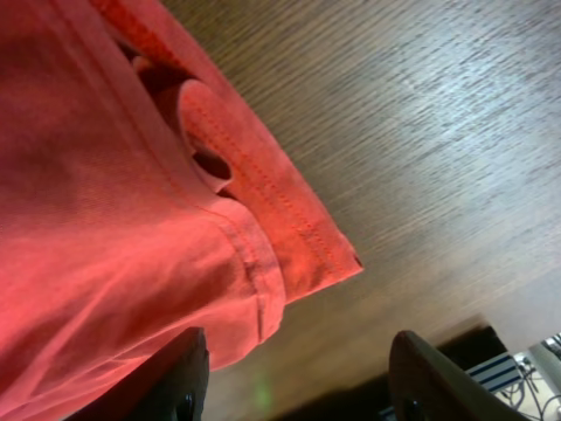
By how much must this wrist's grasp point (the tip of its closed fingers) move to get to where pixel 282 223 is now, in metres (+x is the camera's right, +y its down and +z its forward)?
(-0.003, -0.029, 0.074)

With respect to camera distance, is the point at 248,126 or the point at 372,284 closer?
the point at 248,126

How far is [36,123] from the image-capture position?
4.56 inches

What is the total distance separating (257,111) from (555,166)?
151mm

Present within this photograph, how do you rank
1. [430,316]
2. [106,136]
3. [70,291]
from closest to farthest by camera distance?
[106,136], [70,291], [430,316]

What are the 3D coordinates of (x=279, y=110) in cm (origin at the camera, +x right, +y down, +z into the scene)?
(0.0, -3.8, 14.4)

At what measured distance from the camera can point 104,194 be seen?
127mm

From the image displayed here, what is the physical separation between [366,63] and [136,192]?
3.66 inches

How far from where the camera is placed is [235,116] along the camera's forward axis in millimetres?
139

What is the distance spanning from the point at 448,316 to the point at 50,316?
228 mm

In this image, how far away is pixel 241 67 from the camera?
132 millimetres

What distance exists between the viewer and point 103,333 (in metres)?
0.181

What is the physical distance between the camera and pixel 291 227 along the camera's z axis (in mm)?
171

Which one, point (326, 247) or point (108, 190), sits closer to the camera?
point (108, 190)

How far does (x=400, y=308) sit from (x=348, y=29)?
6.66 inches

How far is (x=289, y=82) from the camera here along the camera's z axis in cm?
13.7

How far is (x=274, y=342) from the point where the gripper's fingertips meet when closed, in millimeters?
147

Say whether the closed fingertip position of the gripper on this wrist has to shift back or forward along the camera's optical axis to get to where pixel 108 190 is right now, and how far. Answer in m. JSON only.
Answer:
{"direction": "forward", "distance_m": 0.031}

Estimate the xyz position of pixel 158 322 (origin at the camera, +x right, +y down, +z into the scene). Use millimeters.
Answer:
(-56, 52, 178)

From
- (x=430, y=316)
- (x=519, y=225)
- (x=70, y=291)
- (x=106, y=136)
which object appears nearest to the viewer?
(x=106, y=136)

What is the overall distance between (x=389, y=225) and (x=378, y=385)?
166 millimetres

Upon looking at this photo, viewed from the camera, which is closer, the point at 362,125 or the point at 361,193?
the point at 362,125

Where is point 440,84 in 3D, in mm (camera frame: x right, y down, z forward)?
(63, -50, 146)

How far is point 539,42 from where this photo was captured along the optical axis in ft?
0.463

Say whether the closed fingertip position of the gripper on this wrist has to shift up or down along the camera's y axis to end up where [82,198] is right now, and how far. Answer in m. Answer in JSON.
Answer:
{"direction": "up", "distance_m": 0.038}

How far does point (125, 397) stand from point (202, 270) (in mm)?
114

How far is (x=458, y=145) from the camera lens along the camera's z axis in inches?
6.50
